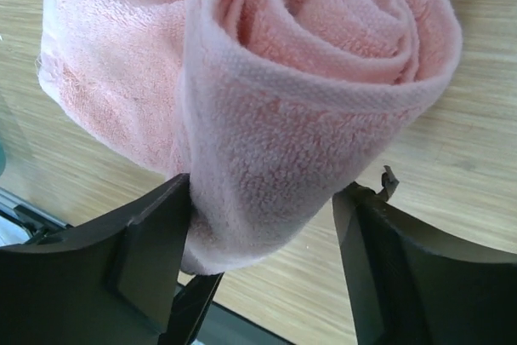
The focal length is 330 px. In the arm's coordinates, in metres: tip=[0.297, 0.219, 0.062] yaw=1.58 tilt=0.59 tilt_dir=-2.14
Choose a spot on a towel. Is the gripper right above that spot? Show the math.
Towel: pixel (258, 66)
Going straight down, the gripper lands at: (261, 180)
Error right in the image ≈ 0.015 m
Error up in the image ≈ 0.064 m
Image right, in the arm's axes = (cos(yaw), sin(yaw)) = (cos(1.58), sin(1.58)) = (-0.009, 1.000)
Image up, in the arm's axes = (-sin(yaw), cos(yaw)) = (-1.000, -0.009)
Move = error right × image right + error up × image up = 0.015 × (-0.009, 1.000) + 0.064 × (-1.000, -0.009) = (-0.064, 0.014) m
Target = tip + move = (0.297, 0.219) + (-0.064, 0.014) = (0.233, 0.233) m
Distance to move = √((-0.064)² + 0.014²) = 0.066 m
Lined up (within 0.02 m)? 0.066 ≥ 0.02, so no
